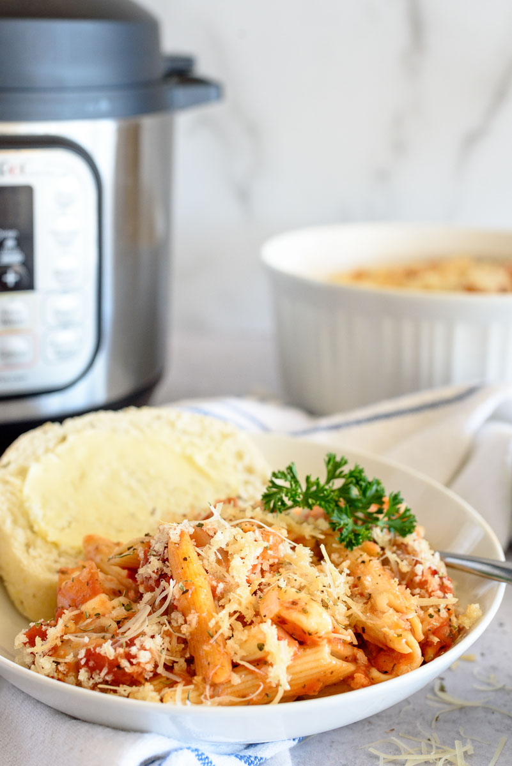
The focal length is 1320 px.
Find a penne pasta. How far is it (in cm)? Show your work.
Position in the image: (246, 611)
Endpoints: (20, 634), (476, 608)
Size in pixels = √((476 − 20)² + (634 − 608)²) = 457 px
Physical size ≈ 18.5 cm
Depth = focal length × physical size ÷ size in pixels = 1320 × 18.5 ÷ 457 = 53.4 cm
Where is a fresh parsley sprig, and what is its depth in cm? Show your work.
Position in the image: (341, 501)
Endpoints: (269, 481), (415, 519)
Size in pixels = √((415 − 269)² + (519 − 481)²) = 151 px
Physical size ≈ 6.7 cm
Depth = focal length × physical size ÷ size in pixels = 1320 × 6.7 ÷ 151 = 58.6 cm
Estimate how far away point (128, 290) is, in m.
0.744
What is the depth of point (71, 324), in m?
0.713
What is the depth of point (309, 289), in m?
0.799
